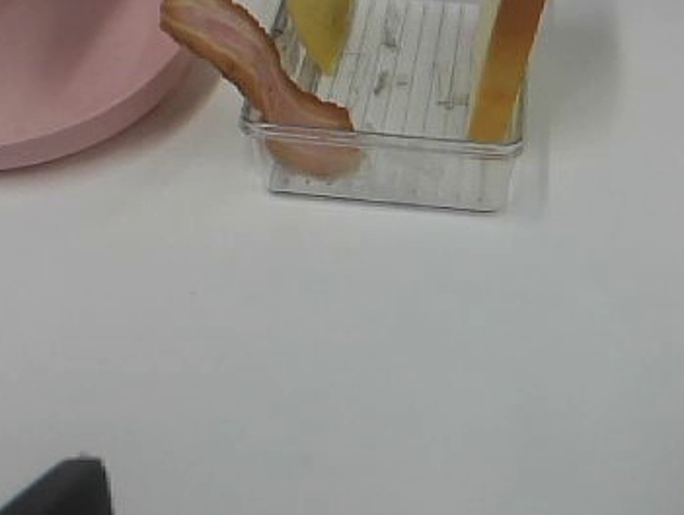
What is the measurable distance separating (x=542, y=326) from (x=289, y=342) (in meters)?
0.113

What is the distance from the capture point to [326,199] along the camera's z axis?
19.10 inches

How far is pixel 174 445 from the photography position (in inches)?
15.75

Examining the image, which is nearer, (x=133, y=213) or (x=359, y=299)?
(x=359, y=299)

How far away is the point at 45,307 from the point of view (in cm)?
44.9

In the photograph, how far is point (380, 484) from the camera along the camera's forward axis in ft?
1.261

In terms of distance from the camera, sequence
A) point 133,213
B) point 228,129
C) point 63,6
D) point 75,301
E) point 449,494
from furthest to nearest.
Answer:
point 63,6
point 228,129
point 133,213
point 75,301
point 449,494

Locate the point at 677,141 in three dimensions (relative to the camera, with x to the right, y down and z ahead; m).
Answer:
(0.175, -0.061, 0.502)

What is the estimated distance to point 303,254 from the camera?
1.520 feet

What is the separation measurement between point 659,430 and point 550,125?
0.609 feet

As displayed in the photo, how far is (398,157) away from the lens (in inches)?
17.85

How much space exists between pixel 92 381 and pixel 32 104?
0.595ft

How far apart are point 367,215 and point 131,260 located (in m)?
0.114

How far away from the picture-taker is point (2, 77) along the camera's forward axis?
545 mm

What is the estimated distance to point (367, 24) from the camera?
57.4 cm

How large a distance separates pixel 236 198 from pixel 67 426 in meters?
0.141

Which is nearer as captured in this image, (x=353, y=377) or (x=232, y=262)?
(x=353, y=377)

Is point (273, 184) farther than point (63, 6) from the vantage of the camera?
No

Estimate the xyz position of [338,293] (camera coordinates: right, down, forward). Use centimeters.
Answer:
(-0.2, 1.7, 44.7)

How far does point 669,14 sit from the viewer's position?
0.570 m

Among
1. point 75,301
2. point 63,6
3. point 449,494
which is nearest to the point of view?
point 449,494

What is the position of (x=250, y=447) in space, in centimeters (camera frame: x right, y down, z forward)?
(-3.7, 7.7, 39.8)

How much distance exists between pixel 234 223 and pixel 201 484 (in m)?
0.139
